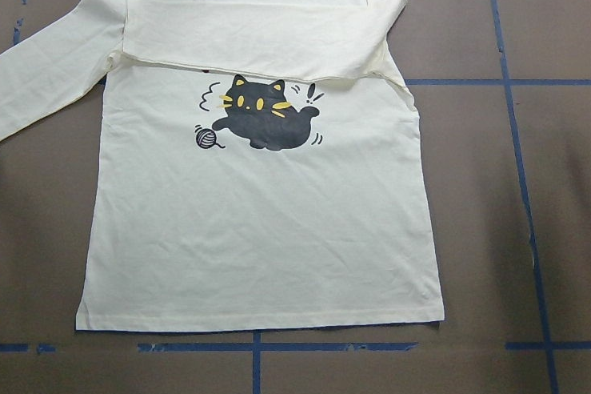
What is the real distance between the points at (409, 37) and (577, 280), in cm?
44.7
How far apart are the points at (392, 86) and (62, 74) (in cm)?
52.8
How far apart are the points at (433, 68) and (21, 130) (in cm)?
65.5
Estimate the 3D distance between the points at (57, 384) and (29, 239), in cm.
20.3
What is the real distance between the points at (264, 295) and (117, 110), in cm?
36.6
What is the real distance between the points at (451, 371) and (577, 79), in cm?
50.5
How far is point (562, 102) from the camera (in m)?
0.891
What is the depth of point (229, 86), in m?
0.892
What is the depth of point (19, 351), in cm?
75.3
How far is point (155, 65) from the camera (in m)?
0.901
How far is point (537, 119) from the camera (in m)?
0.882
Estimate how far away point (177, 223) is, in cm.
81.5
